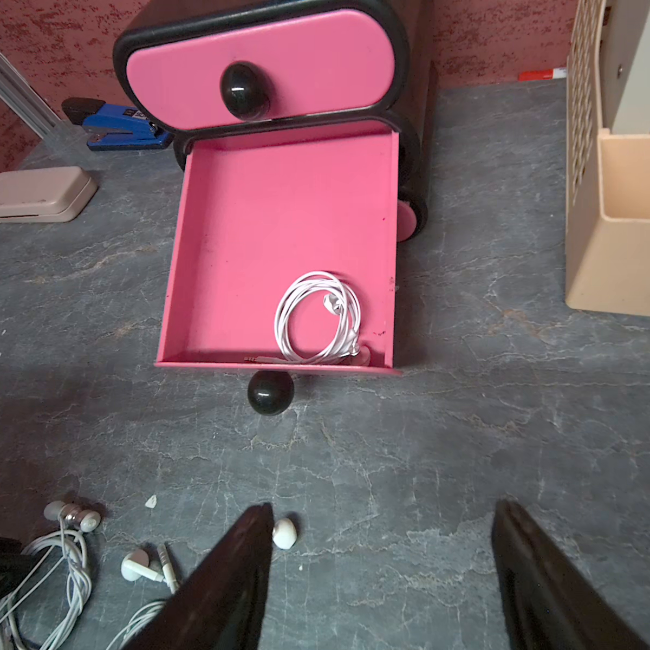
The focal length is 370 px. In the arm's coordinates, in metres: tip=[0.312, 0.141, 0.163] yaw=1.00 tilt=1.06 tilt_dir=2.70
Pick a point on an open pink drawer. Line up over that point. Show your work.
Open pink drawer: pixel (258, 236)
Going straight down, the gripper lands at: (433, 554)
Offset right in the picture ≈ -0.117 m
Offset up in the picture ≈ 0.201 m
Picture right, in the arm's axes = (cos(yaw), sin(yaw)) = (cos(1.00), sin(1.00)) = (0.540, 0.841)
Picture up, in the arm's axes = (-sin(yaw), cos(yaw)) = (-0.841, 0.540)
Move = offset right × picture right + offset up × picture up = -0.117 × (0.540, 0.841) + 0.201 × (-0.841, 0.540) = (-0.232, 0.010) m
Target = tip + move = (0.312, 0.141) + (-0.232, 0.010) = (0.080, 0.151) m
Length of the move = √((-0.232)² + 0.010²) = 0.232 m
Lined up before the move (within 0.02 m)? 0.232 ≥ 0.02, so no
